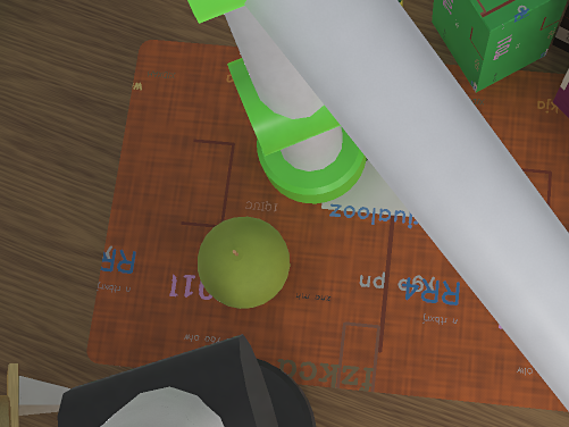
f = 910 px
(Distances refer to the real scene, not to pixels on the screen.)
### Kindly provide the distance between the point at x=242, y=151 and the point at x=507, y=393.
approx. 27.8 centimetres

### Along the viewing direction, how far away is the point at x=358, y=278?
approx. 69.8 centimetres

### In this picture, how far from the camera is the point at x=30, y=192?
approx. 74.6 centimetres

